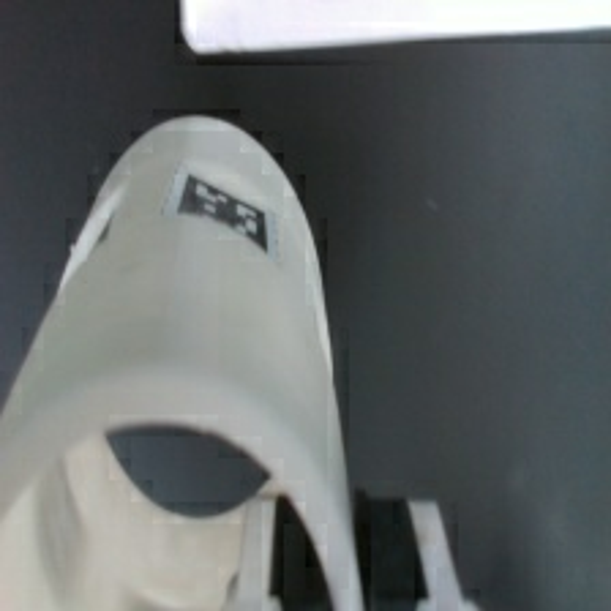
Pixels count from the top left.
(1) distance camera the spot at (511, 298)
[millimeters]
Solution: around 205 millimeters
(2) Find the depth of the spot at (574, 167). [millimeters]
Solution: around 198 millimeters
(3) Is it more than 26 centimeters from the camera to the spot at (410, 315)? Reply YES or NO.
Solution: NO
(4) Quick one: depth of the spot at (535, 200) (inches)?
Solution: around 7.8 inches
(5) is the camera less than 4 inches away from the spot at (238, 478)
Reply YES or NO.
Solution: NO
